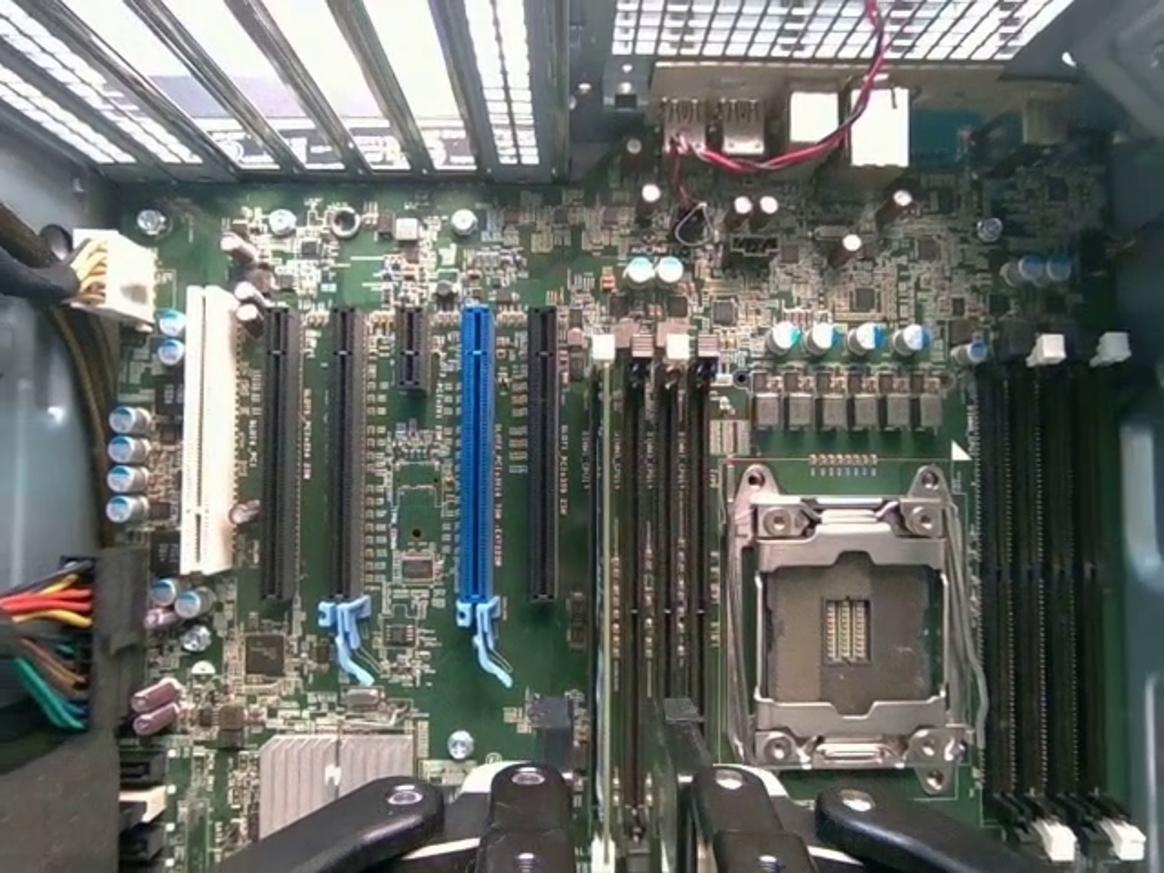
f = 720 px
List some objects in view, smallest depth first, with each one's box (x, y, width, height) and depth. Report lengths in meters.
multicolored cable bundle: [0, 562, 93, 169]; 0.190 m
white expansion slot: [180, 286, 58, 289]; 0.214 m
white power connector: [71, 229, 85, 98]; 0.214 m
blue expansion slot: [457, 304, 56, 383]; 0.216 m
black expansion slot: [260, 307, 44, 293]; 0.219 m
black expansion slot: [329, 307, 38, 291]; 0.220 m
black expansion slot: [395, 304, 34, 89]; 0.221 m
black expansion slot: [527, 306, 33, 296]; 0.222 m
black memory slot: [618, 360, 31, 477]; 0.224 m
black memory slot: [1008, 362, 40, 433]; 0.225 m
black memory slot: [1040, 366, 39, 429]; 0.226 m
black memory slot: [686, 360, 27, 351]; 0.227 m
black expansion slot: [653, 362, 34, 336]; 0.227 m
black memory slot: [977, 367, 40, 430]; 0.228 m
green motherboard: [120, 160, 1006, 711]; 0.228 m
black memory slot: [1071, 367, 48, 428]; 0.228 m

